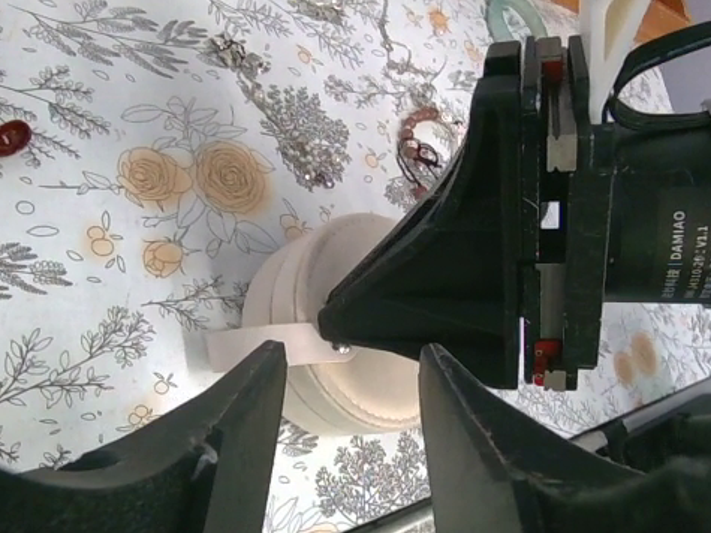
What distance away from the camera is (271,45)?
1.098 ft

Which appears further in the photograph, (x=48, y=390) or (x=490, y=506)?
(x=48, y=390)

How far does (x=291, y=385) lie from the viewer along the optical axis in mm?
247

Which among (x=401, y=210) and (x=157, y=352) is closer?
(x=157, y=352)

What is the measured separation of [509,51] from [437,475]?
126 millimetres

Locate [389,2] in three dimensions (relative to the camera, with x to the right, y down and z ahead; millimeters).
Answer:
(24, -185, 413)

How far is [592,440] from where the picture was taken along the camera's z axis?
41.6 cm

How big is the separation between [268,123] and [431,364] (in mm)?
220

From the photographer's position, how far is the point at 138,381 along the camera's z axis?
0.786ft

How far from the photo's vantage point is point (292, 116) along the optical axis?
0.33 meters

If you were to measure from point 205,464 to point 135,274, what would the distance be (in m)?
0.19

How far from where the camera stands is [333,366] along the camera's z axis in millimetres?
237

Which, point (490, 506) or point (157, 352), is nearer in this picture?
point (490, 506)

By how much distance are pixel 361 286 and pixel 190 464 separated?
138mm

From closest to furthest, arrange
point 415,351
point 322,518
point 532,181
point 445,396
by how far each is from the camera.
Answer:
point 445,396 → point 532,181 → point 415,351 → point 322,518

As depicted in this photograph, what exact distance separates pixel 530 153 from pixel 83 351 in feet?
0.60

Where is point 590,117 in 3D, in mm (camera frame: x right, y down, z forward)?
(57, -36, 141)

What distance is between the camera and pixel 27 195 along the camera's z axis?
0.769 feet

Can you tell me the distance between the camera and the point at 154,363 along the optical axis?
246 millimetres

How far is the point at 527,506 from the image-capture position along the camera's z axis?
0.194 ft

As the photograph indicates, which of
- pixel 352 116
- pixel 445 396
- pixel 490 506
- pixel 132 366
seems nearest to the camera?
pixel 490 506

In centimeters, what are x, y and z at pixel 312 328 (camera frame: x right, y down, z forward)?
(-1.7, 2.5, 23.3)

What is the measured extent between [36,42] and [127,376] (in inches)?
5.89
